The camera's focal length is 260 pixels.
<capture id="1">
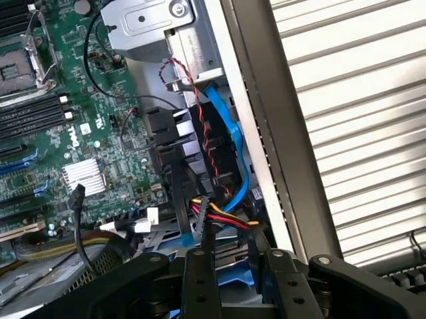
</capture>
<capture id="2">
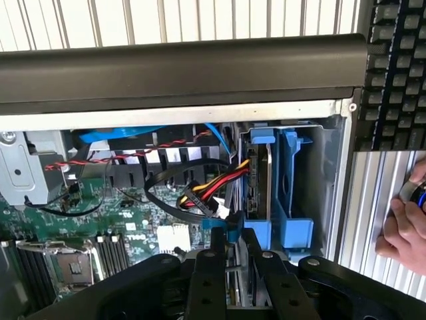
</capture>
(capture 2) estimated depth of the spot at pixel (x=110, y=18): 30.4 cm
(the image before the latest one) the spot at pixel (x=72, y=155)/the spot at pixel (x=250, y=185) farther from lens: The spot at pixel (x=72, y=155)
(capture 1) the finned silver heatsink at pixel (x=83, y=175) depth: 33.4 cm
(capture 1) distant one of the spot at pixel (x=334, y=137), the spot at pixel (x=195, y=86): The spot at pixel (x=334, y=137)
